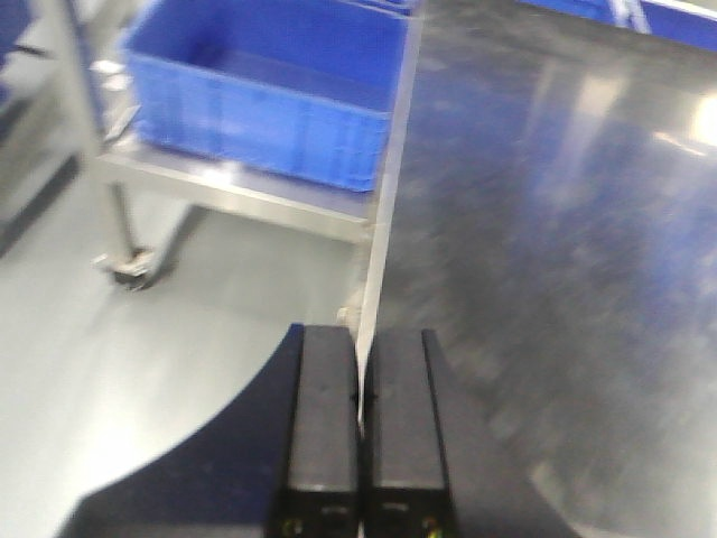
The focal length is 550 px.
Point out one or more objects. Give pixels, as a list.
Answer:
- blue crate (270, 91)

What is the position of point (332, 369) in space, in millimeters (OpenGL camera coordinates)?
(-3, -23, -100)

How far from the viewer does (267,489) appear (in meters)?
0.066

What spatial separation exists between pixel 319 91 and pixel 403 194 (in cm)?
76.1

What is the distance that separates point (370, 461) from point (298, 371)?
23mm

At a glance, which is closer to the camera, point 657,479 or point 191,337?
point 657,479

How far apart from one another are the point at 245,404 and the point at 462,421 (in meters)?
0.034

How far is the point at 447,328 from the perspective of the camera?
278 millimetres

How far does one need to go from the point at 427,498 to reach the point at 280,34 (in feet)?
3.534

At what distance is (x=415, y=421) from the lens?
0.087 m

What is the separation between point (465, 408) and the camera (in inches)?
3.54

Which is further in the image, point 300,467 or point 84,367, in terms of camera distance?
point 84,367

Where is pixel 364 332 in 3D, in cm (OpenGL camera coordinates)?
(0.9, -4.3, -27.3)

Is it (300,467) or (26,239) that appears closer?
(300,467)

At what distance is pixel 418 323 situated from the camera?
275 millimetres

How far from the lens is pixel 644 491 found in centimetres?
24.0

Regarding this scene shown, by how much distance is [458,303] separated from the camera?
0.952 feet

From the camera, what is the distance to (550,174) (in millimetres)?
364
